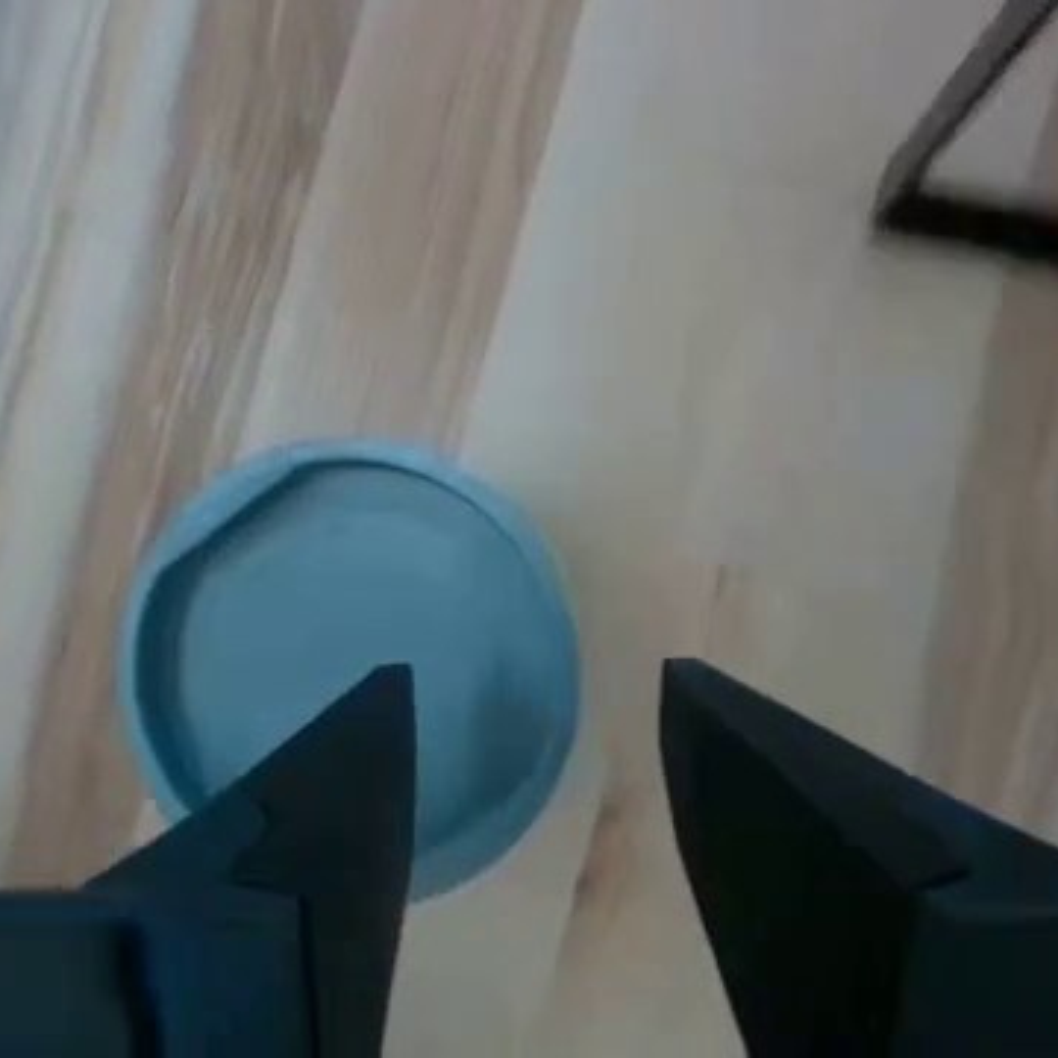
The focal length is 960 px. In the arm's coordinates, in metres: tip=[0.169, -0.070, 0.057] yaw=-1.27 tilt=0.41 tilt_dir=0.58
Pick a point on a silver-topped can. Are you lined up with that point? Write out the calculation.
Silver-topped can: at (345, 583)
Going straight down, the gripper lands at: (543, 673)
Gap right in the picture: about -0.030 m
Gap up in the picture: about 0.014 m
Picture right, in the arm's axes = (cos(yaw), sin(yaw)) = (cos(-1.27), sin(-1.27)) = (0.296, -0.955)
Picture up, in the arm's axes = (-sin(yaw), cos(yaw)) = (0.955, 0.296)
Move = gap right * picture right + gap up * picture up = -0.030 * (0.296, -0.955) + 0.014 * (0.955, 0.296) = (0.004, 0.033) m
Target = tip + move = (0.169, -0.070) + (0.004, 0.033) = (0.173, -0.037) m
Distance to move = sqrt(0.004^2 + 0.033^2) = 0.033 m
Lined up (within 0.02 m)? 0.033 >= 0.02, so no
